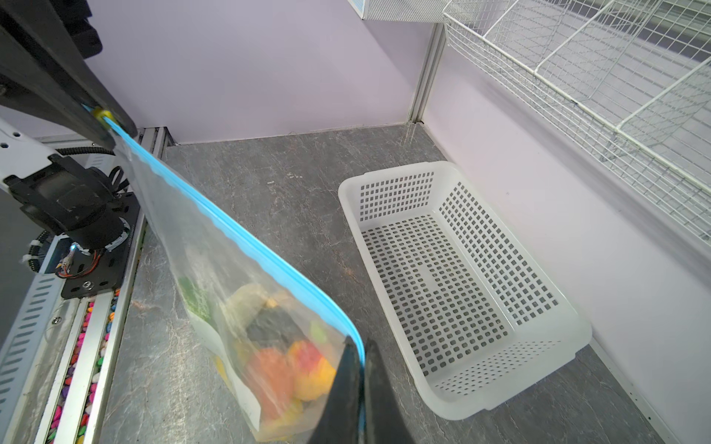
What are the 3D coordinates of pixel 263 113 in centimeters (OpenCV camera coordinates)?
(-26.7, -25.9, 69.3)

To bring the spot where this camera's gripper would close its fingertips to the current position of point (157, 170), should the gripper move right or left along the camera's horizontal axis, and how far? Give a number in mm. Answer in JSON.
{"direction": "left", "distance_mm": 100}

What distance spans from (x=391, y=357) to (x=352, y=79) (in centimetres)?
65.0

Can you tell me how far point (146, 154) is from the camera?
132 millimetres

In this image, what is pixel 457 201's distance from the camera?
0.51m

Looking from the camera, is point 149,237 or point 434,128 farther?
point 434,128

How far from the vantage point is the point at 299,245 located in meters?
0.48

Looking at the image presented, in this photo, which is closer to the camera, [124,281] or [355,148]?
[124,281]

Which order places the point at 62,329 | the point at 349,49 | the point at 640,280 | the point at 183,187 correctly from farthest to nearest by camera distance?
the point at 349,49 → the point at 640,280 → the point at 62,329 → the point at 183,187

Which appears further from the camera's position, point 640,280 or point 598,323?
point 598,323

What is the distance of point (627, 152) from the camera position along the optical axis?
25.0cm

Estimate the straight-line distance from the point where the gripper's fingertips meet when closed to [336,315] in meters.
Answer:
0.02

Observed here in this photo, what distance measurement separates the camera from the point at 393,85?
2.475 feet

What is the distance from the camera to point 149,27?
0.51 m

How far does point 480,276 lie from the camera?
0.47m

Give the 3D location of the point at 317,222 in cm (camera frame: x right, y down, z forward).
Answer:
(-8.6, 1.7, 51.5)

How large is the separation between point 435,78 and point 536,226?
0.48 metres

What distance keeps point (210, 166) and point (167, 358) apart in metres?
0.38

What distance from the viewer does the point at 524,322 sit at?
1.315 ft

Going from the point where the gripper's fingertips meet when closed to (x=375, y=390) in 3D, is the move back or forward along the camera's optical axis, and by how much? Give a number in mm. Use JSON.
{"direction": "back", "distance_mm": 26}

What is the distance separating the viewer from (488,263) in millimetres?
453

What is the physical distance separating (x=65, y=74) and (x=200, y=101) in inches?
22.34

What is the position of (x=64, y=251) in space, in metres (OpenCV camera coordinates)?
(-0.491, 0.059, 0.416)

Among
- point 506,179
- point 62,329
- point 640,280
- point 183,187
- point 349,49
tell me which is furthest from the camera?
point 349,49

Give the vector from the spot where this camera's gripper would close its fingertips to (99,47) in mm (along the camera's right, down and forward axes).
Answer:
(-196, -168, 95)

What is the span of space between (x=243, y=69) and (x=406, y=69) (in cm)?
44.3

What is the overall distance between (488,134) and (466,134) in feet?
0.23
